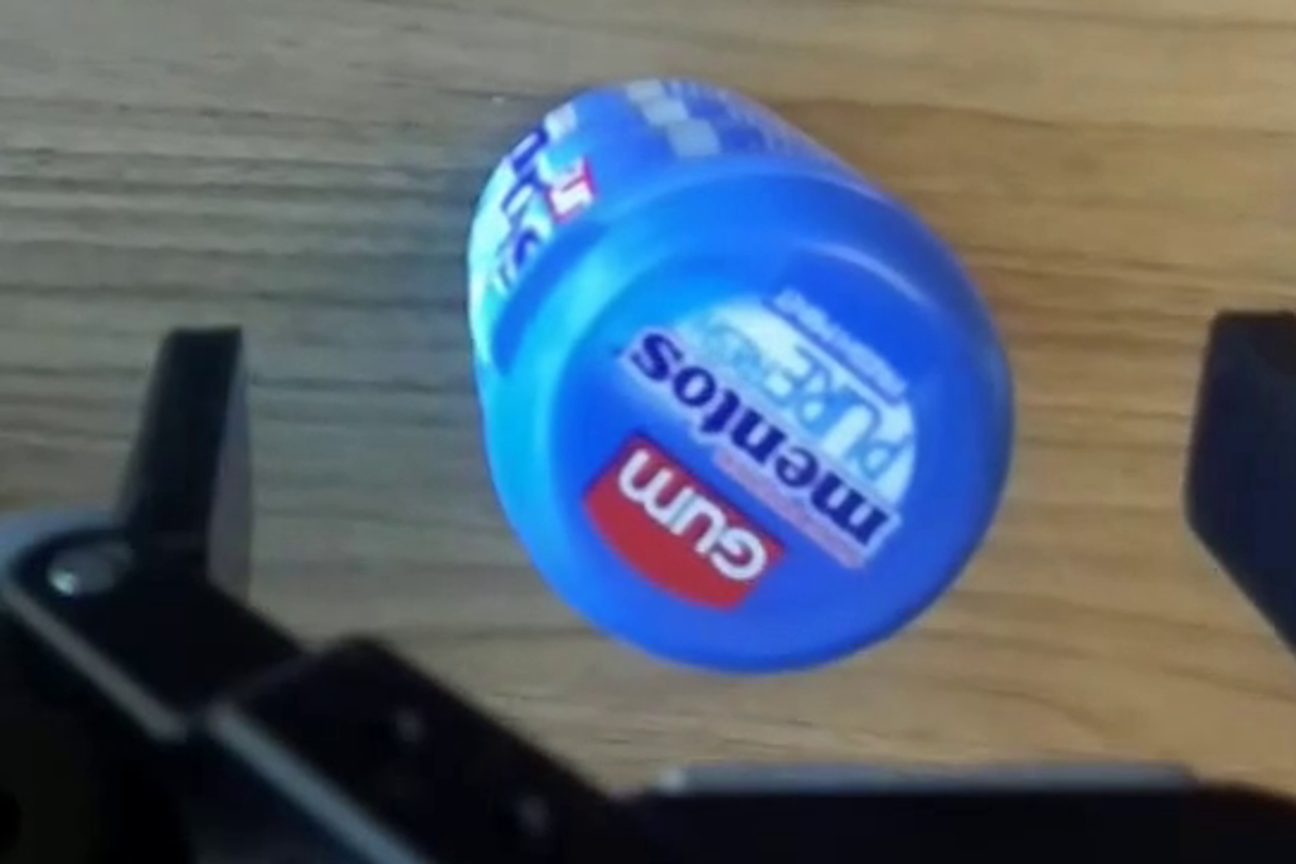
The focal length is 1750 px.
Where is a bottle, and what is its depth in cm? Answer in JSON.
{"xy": [738, 356], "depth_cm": 17.5}
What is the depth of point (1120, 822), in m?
0.094
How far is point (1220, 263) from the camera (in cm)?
27.4
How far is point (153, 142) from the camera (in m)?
0.277
